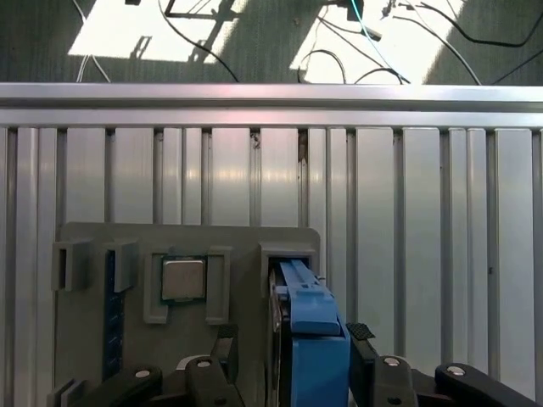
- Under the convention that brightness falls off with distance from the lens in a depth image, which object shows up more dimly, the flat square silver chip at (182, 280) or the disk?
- The flat square silver chip.
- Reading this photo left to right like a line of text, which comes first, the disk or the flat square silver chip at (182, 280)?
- The flat square silver chip.
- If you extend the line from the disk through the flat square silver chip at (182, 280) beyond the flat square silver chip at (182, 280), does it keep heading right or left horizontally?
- Left.
